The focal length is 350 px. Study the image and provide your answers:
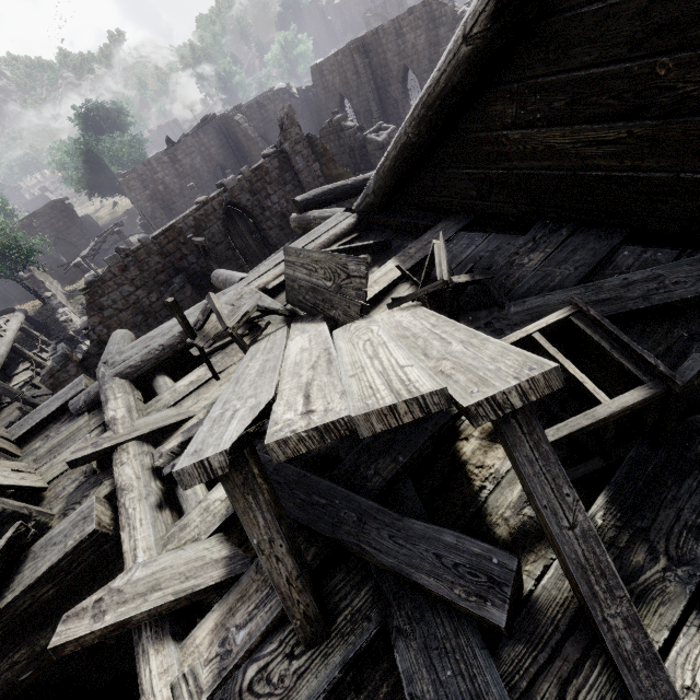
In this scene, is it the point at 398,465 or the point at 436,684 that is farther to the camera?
the point at 398,465

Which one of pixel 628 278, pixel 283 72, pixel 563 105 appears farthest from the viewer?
pixel 283 72

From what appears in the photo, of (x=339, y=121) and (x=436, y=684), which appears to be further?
(x=339, y=121)

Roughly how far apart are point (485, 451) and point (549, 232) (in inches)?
92.1

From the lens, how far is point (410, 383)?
140cm

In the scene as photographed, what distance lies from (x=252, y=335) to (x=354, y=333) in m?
2.36

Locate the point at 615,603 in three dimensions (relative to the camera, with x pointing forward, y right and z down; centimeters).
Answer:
(120, 91, 87)

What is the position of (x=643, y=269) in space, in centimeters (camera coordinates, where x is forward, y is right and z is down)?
(240, 201, -55)

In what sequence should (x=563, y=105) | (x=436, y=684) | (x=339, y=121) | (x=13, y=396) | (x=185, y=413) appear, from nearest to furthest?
(x=436, y=684), (x=563, y=105), (x=185, y=413), (x=13, y=396), (x=339, y=121)

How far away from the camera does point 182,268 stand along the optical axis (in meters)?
15.6

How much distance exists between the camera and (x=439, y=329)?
2055 millimetres

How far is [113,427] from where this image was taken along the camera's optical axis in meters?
3.67

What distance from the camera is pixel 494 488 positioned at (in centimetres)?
190

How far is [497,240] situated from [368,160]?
68.7ft

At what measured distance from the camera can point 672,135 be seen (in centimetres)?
237

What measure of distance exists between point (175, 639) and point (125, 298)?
15.7 m

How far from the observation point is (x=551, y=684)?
1275 millimetres

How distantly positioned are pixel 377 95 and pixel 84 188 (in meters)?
33.3

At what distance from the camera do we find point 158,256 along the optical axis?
14.9 meters

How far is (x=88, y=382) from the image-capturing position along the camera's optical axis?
15.7 feet

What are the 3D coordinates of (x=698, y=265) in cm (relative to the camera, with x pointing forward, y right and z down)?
(226, 225, -55)

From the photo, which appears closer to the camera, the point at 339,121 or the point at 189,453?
the point at 189,453

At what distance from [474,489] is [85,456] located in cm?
346
